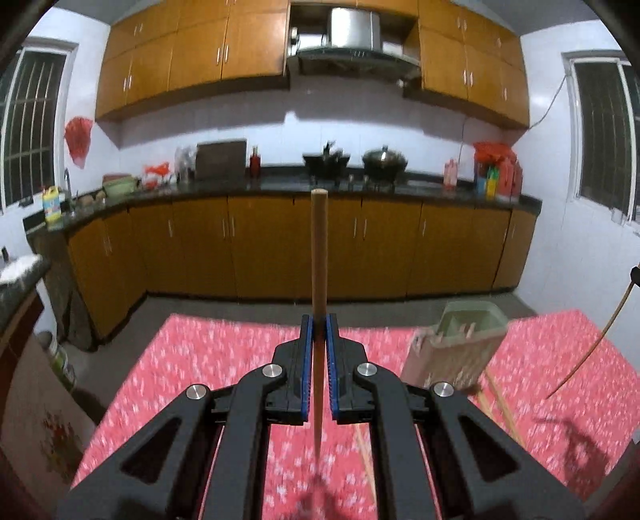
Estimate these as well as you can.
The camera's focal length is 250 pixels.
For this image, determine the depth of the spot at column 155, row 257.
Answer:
1.43 m
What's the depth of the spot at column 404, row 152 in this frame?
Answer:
1.78 m
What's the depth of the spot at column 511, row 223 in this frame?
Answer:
1.44 m
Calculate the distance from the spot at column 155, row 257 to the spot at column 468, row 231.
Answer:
2.16 m
